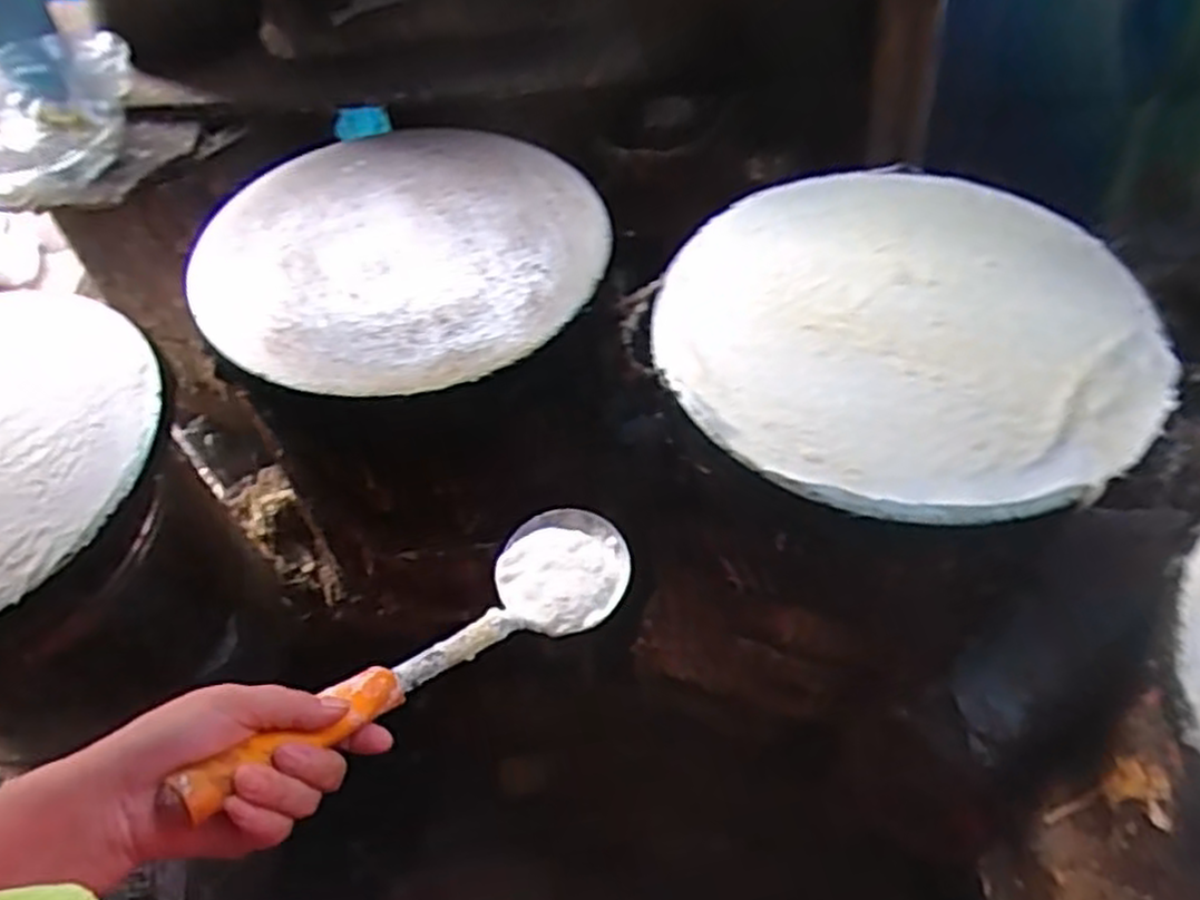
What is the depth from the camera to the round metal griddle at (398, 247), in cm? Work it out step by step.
Edges: (186, 263), (609, 263)
True size across the line of sight ≈ 38.8 cm
Size in pixels = 609 − 186 = 423 px
Focal length ≈ 880 px
Distance = focal length × true size ÷ size in pixels = 880 × 38.8 ÷ 423 = 80.7 cm
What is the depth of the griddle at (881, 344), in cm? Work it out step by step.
Edges: (652, 305), (1176, 391)
True size across the line of sight ≈ 43.0 cm
Size in pixels = √((1176 − 652)² + (391 − 305)²) = 531 px
Distance = focal length × true size ÷ size in pixels = 880 × 43.0 ÷ 531 = 71.3 cm
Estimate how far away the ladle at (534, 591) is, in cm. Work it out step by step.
Edges: (189, 819), (620, 532)
True size across the line of sight ≈ 31.8 cm
Size in pixels = √((620 − 189)² + (819 − 532)²) = 518 px
Distance = focal length × true size ÷ size in pixels = 880 × 31.8 ÷ 518 = 54.0 cm
